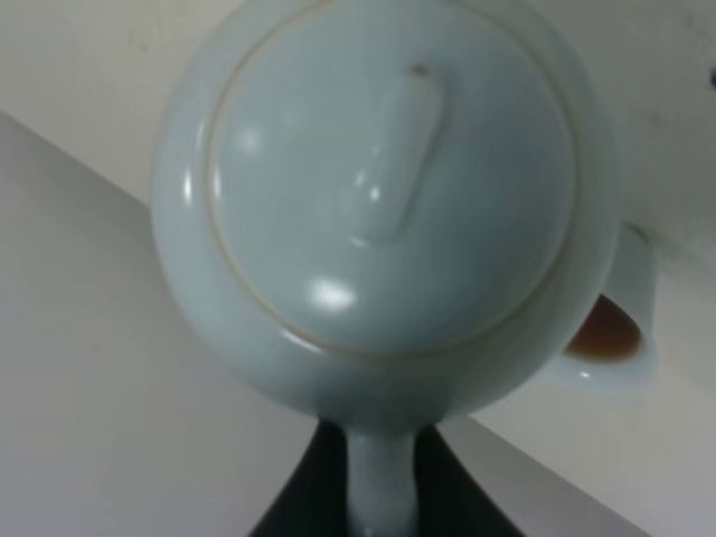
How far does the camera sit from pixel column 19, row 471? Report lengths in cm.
39.4

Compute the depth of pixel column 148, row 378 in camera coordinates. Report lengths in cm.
42.7

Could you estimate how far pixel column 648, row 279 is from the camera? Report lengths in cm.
21.2

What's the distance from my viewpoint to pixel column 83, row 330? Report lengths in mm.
436

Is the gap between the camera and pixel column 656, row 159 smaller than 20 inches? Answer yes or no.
yes

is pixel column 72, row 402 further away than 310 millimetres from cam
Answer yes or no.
yes

